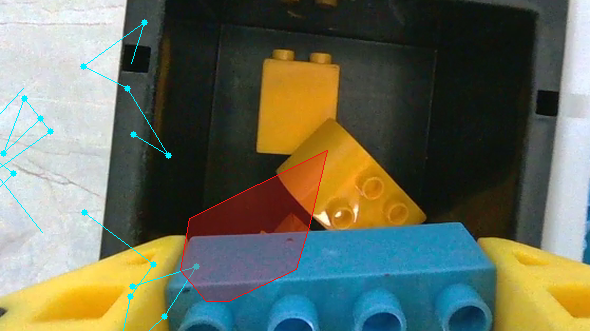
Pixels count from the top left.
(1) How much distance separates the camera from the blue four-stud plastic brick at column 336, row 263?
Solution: Approx. 76 mm.
